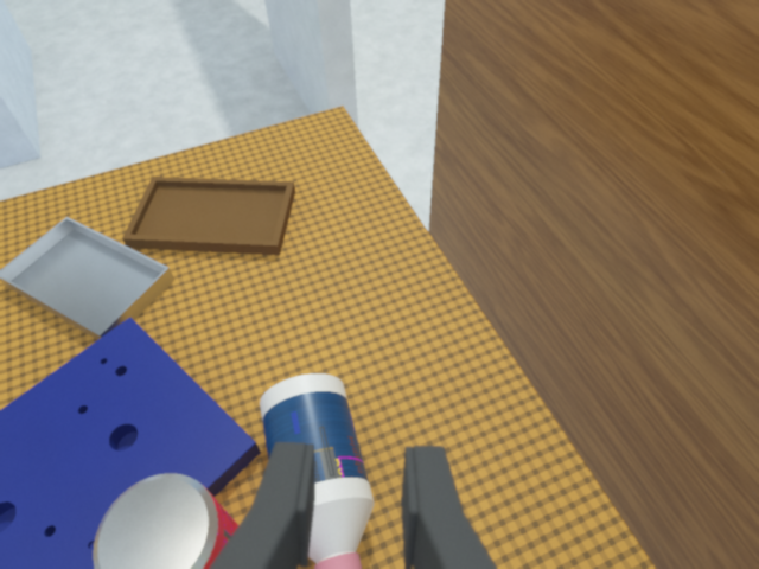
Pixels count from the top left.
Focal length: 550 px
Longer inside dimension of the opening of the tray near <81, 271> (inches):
5.6
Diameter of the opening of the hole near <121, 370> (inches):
0.4
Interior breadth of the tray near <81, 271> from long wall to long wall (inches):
3.4
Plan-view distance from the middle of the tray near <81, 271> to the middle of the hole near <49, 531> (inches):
9.8
